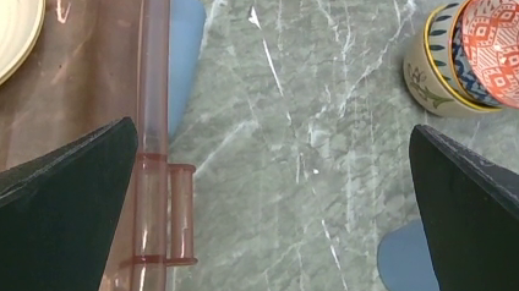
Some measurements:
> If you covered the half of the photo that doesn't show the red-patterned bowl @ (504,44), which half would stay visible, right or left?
Right.
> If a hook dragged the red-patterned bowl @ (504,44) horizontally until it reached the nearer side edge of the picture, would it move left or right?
Right.
